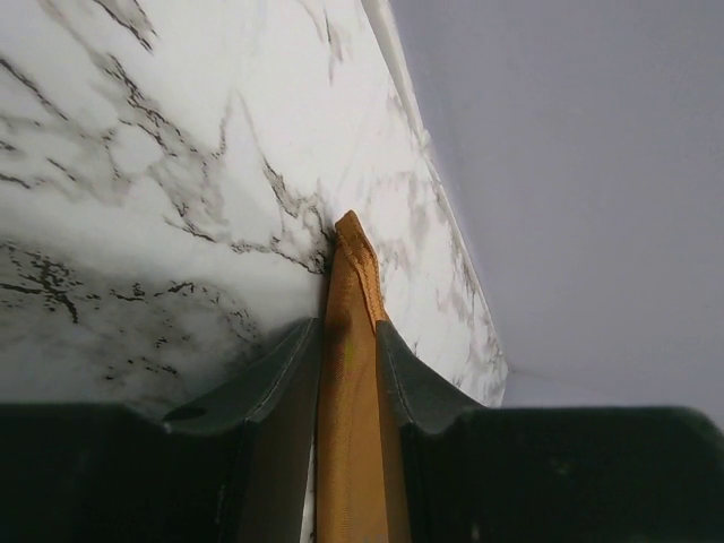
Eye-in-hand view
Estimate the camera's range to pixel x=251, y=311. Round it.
Its depth is about 12 cm.
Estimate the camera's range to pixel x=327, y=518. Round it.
Its depth is about 17 cm.
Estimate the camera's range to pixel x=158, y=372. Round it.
Its depth is about 10 cm.
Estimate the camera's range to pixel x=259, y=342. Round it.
Its depth is about 13 cm.
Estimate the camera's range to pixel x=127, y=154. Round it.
Its depth is about 8 cm.
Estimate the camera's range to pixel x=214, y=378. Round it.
Its depth is about 12 cm.
